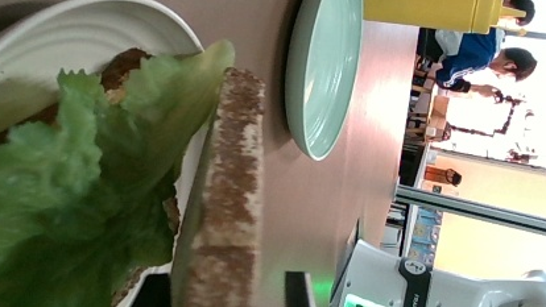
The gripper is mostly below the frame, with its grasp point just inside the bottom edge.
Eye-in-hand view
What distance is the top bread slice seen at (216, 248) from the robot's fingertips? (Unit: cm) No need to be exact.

5 cm

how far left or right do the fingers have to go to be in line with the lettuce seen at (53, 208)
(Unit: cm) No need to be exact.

Left: 5 cm

